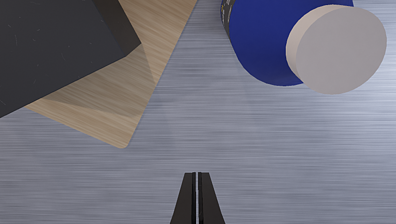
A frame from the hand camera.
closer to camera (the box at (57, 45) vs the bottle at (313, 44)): The bottle.
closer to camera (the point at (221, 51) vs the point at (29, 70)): The point at (29, 70).
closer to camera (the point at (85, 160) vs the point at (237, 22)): The point at (237, 22).
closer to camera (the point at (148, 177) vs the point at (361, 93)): The point at (361, 93).
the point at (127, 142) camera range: 33.1 centimetres.
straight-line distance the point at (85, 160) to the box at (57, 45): 17.5 centimetres.
